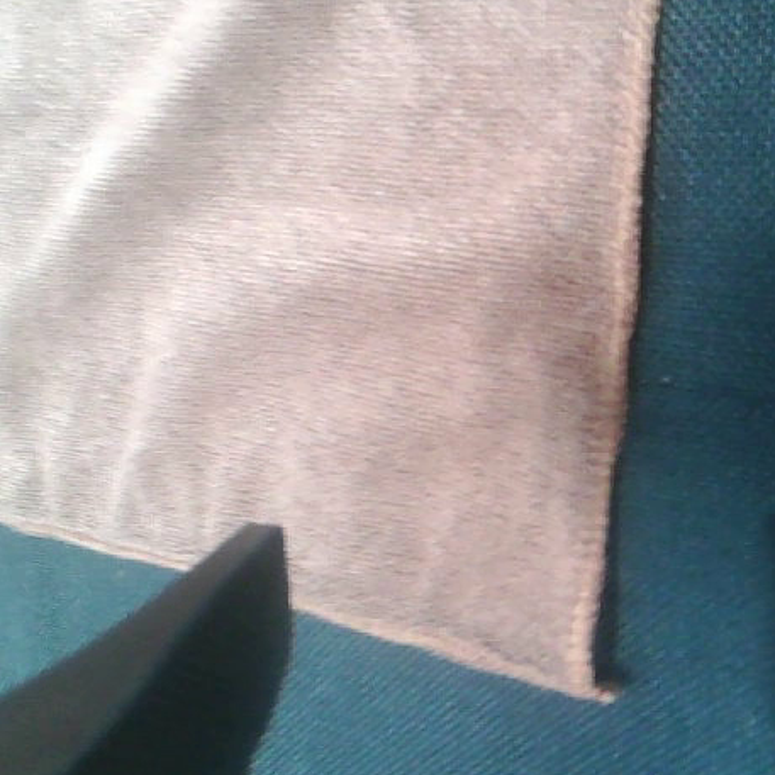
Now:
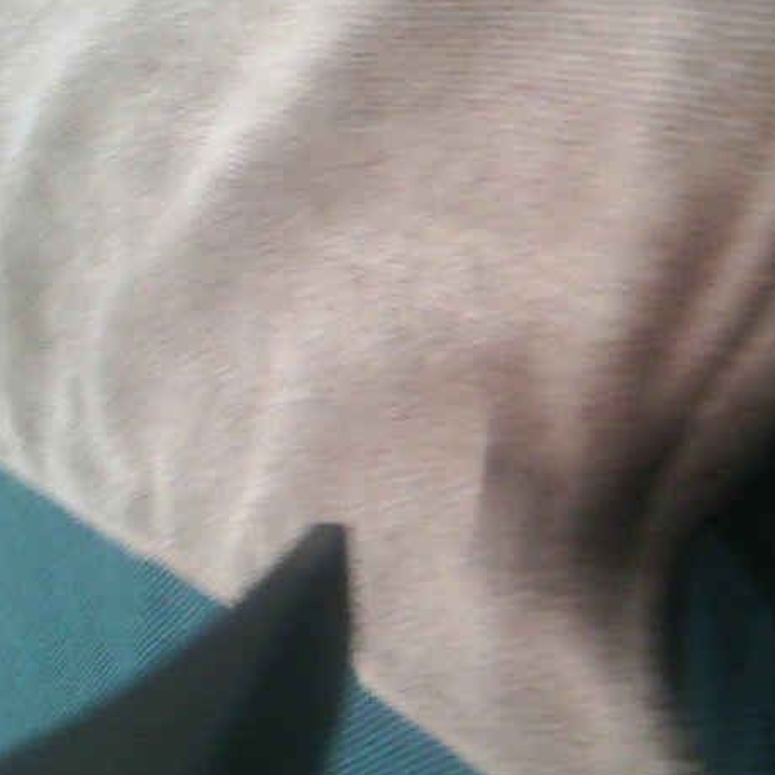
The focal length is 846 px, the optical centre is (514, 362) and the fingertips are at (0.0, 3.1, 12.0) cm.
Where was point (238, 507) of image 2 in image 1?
[117, 467]
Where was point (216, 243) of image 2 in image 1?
[91, 245]
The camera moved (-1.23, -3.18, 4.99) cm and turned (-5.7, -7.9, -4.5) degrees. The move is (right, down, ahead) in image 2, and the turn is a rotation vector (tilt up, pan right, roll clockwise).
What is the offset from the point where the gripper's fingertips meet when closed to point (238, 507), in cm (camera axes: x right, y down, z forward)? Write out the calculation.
In image 1: (117, 467)
Lens distortion: small
Without the rotation = (117, 467) rotated by (5.7, 7.9, 4.5) degrees = (250, 354)
Shift in y = 354 - 507 = -153 px
Pixels from centre = 354 - 362 = -8 px
Depth = (focal length · move down - pixels from centre · move ahead) / shift = (846 · (-3.18) - (-8) · 4.99) / (-153) = (-2690.28 - (-39.92)) / (-153) = -2650.36 / (-153) = 17.3 cm
Right of the camera = (x - centre x) · depth / focal length = (238 - 514) · 17.3 / 846 = -5.6 cm
Down from the camera = (y - centre y) · depth / focal length = (507 - 362) · 17.3 / 846 = 3.0 cm
From the fingertips = (right, down, depth) - fingertips = (-5.6, 3.0, 17.3) - (0.0, 3.1, 12.0) = (-5.6, -0.1, 5.3) cm
Would the fingertips close on that exact spot? no
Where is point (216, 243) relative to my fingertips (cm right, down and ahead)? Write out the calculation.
In image 1: (91, 245)
Lens distortion: small
Without the rotation = (91, 245) rotated by (5.7, 7.9, 4.5) degrees = (234, 139)
Shift in y = 139 - 243 = -104 px
Pixels from centre = 139 - 362 = -223 px
Depth = (focal length · move down - pixels from centre · move ahead) / shift = (846 · (-3.18) - (-223) · 4.99) / (-104) = (-2690.28 - (-1112.77)) / (-104) = -1577.51 / (-104) = 15.2 cm
Right of the camera = (x - centre x) · depth / focal length = (216 - 514) · 15.2 / 846 = -5.4 cm
Down from the camera = (y - centre y) · depth / focal length = (243 - 362) · 15.2 / 846 = -2.1 cm
From the fingertips = (right, down, depth) - fingertips = (-5.4, -2.1, 15.2) - (0.0, 3.1, 12.0) = (-5.4, -5.2, 3.2) cm
Would the fingertips close on that exact spot? no
